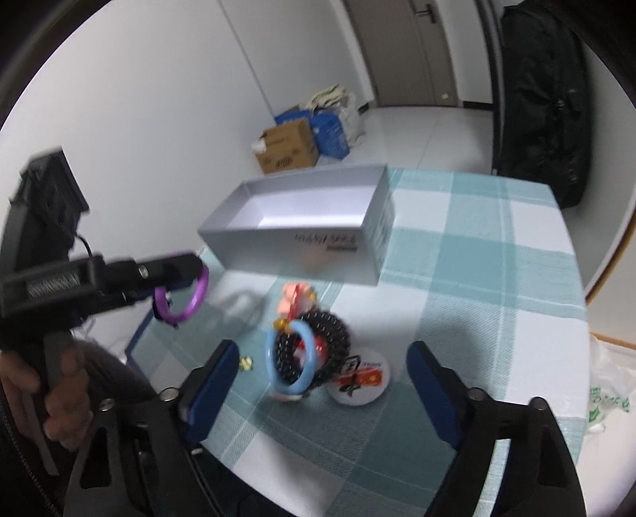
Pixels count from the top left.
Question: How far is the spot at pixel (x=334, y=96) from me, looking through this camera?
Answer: about 112.8 cm

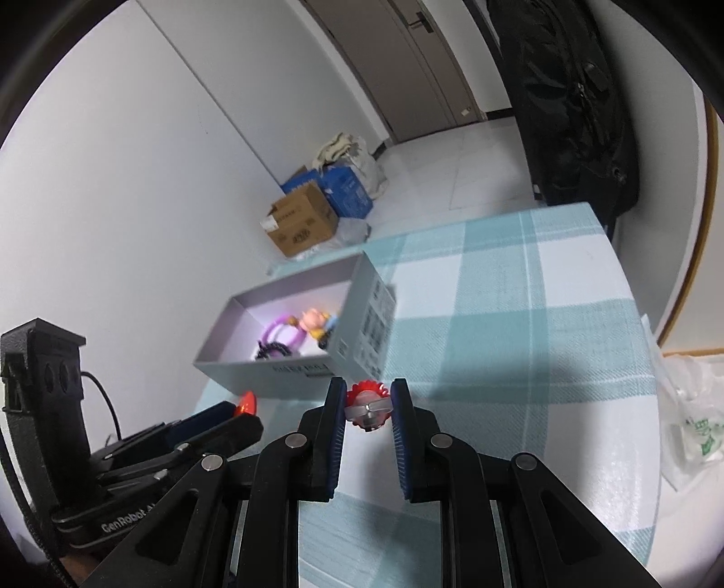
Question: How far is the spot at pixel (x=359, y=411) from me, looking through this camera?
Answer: about 11.2 cm

